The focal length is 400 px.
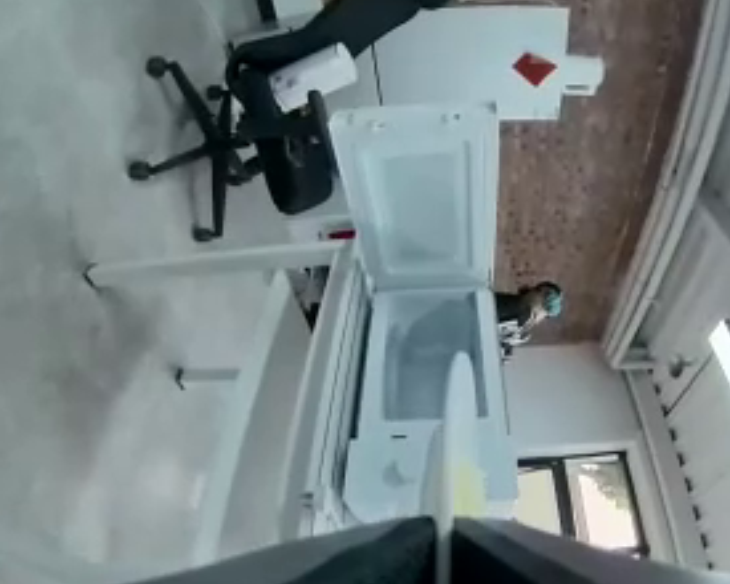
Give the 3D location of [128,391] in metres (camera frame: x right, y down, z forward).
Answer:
(-0.670, 0.267, 1.055)

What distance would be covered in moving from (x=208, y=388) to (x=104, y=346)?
1.571ft

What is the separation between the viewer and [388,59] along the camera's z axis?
5.114 feet

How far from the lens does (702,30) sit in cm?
148.5

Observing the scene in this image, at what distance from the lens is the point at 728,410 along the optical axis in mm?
1879

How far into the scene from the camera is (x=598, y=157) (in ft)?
7.369

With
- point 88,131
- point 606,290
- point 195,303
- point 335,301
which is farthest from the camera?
point 606,290

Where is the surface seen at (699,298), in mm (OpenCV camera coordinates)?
(2360, 10, 2251)

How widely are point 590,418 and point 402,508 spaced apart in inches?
129.33

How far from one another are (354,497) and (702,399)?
9.945ft

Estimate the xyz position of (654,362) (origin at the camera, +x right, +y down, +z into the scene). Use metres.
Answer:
(2.542, 0.603, 2.932)

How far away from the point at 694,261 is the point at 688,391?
101.4 cm

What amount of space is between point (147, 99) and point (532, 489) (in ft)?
11.577

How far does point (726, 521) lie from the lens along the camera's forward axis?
1.752m

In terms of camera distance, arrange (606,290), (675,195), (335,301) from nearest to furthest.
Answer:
(335,301)
(675,195)
(606,290)

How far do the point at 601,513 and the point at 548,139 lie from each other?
2.914 metres

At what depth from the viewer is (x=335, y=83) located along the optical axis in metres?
1.187

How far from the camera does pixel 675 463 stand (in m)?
2.401

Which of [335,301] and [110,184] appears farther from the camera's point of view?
[110,184]

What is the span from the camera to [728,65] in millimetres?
1353

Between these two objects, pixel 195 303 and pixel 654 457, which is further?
pixel 654 457

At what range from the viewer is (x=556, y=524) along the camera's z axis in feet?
8.752

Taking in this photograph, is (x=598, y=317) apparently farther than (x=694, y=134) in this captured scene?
Yes
